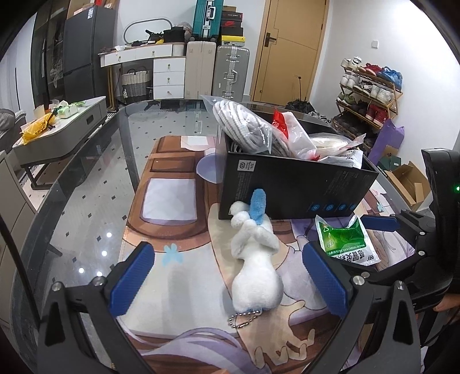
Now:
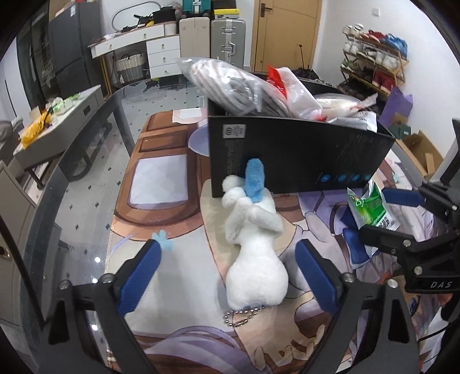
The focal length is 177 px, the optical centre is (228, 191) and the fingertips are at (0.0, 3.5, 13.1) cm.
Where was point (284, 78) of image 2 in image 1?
[287, 121]
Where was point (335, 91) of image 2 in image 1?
[329, 130]
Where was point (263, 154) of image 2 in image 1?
[266, 186]
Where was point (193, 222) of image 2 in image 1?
[201, 239]
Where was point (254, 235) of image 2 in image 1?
[256, 251]
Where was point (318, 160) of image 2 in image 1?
[310, 192]
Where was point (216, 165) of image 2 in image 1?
[227, 192]
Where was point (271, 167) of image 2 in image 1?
[271, 197]
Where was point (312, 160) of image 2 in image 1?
[305, 192]
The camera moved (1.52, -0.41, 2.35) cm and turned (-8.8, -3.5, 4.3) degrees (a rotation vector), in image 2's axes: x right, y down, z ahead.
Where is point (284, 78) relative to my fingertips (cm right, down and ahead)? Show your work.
Match in image 1: (287, 121)
Lens distortion: too large to triangulate
Estimated depth ≈ 11.9 cm
Right of the camera ≈ 4.6 cm
Down from the camera ≈ -9.3 cm
From the fingertips = (right, down, depth) - fingertips = (4.6, -9.3, 11.9) - (0.0, 3.5, 13.1) = (4.6, -12.8, -1.2) cm
Would closing now pinch that exact spot? no
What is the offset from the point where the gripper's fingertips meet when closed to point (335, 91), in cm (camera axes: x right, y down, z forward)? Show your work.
Match in image 1: (329, 130)
Lens distortion: too large to triangulate
Estimated depth ≈ 18.1 cm
Right of the camera ≈ 14.7 cm
Down from the camera ≈ -13.7 cm
From the fingertips = (right, down, depth) - fingertips = (14.7, -13.7, 18.1) - (0.0, 3.5, 13.1) = (14.7, -17.2, 5.0) cm
Would closing now pinch that exact spot? no
